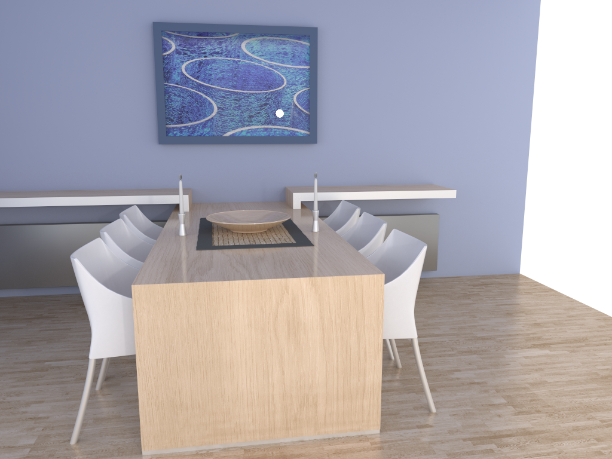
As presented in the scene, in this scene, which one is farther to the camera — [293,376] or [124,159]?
[124,159]

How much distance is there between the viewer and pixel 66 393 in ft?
8.72

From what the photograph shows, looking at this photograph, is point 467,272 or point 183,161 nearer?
point 183,161

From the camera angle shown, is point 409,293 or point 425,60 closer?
point 409,293

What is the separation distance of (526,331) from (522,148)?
6.20 feet

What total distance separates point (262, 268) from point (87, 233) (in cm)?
242

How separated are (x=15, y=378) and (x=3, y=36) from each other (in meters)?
2.53

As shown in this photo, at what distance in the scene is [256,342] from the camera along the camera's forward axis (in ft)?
7.03

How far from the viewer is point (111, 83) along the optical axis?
13.3 ft

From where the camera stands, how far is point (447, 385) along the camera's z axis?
275 centimetres

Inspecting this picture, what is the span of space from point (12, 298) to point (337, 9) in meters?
3.44

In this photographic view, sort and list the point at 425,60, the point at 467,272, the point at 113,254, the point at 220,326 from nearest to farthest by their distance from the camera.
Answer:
the point at 220,326, the point at 113,254, the point at 425,60, the point at 467,272

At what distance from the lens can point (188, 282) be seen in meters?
2.05

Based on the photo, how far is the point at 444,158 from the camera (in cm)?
459

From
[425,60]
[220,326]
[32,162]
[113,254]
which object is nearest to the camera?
[220,326]

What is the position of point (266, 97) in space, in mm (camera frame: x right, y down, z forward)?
(-309, -1045, 4184)

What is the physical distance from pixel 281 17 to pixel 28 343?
2955 mm

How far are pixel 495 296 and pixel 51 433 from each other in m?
3.26

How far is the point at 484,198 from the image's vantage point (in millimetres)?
4715

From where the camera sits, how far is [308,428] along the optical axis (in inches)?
88.6

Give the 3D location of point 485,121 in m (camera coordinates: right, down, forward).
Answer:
(1.55, -0.93, 4.59)

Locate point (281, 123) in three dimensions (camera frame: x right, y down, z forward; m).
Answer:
(-0.20, -0.85, 4.24)

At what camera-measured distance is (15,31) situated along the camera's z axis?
388 cm
